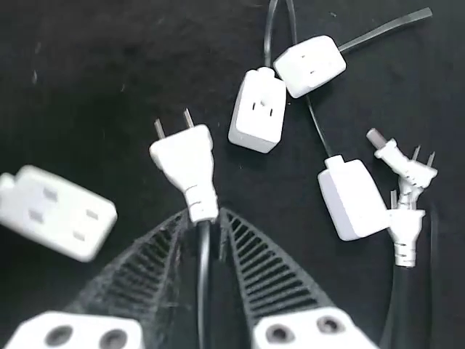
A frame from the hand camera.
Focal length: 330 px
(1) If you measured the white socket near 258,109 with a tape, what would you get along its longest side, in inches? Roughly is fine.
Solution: around 2in
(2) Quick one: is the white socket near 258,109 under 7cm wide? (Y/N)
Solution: Y
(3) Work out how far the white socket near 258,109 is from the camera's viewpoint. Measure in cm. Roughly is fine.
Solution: 20cm or so.
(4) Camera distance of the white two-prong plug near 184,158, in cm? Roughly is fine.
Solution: About 12cm from the camera.
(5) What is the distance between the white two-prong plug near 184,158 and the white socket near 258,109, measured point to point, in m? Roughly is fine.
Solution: They're about 0.09m apart.
